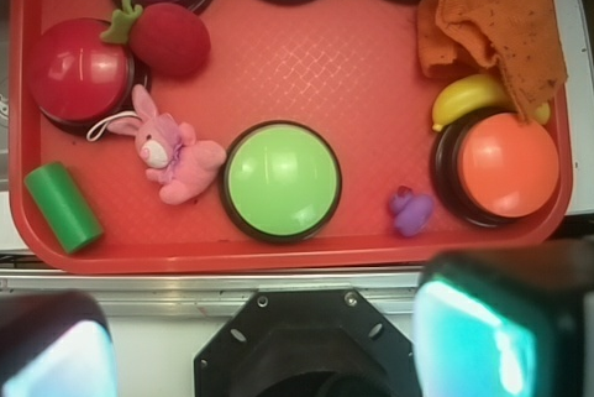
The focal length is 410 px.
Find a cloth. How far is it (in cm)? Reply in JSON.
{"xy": [499, 21], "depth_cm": 26.0}
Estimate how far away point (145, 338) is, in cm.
29.8
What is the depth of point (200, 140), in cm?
30.7
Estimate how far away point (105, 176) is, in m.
0.308
